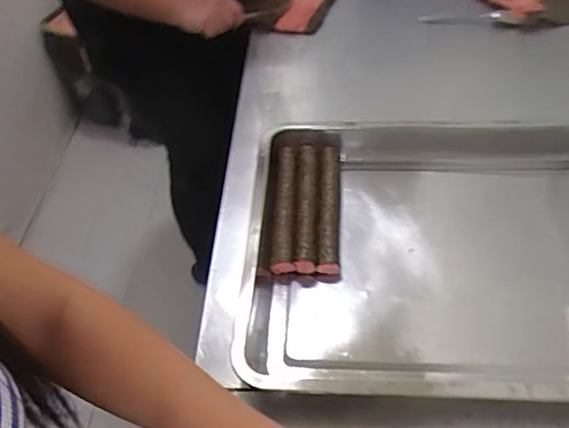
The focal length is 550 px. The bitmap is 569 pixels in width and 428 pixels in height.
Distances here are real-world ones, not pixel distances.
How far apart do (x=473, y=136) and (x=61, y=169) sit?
177.9 centimetres

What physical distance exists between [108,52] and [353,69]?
480 mm

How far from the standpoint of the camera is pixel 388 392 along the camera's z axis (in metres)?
0.509

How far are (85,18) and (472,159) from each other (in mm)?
739

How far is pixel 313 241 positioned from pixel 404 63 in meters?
0.568

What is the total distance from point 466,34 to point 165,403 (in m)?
0.848

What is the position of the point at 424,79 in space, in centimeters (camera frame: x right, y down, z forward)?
(27.2, -26.1, 107.8)

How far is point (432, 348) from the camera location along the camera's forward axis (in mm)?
587

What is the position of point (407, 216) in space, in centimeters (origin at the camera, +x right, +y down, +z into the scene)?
(15.5, 0.3, 69.8)

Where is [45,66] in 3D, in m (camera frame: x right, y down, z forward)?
(-0.917, -0.568, 2.131)

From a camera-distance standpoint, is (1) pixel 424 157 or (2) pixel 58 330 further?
(1) pixel 424 157

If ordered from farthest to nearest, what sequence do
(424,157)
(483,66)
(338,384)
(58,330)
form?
(483,66)
(424,157)
(338,384)
(58,330)

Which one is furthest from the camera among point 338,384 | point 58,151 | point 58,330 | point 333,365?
point 58,151

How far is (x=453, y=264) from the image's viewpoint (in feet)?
2.138

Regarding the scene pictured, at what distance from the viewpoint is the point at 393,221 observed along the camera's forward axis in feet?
2.286

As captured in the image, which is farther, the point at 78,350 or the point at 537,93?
the point at 537,93

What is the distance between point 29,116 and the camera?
2.132 meters

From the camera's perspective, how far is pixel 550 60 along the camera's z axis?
39.20 inches

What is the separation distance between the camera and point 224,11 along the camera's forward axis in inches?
38.24

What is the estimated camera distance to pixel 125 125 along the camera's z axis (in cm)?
205.0

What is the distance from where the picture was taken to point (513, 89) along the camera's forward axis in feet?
3.441

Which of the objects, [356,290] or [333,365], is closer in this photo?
[333,365]

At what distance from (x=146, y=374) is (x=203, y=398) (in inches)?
1.83
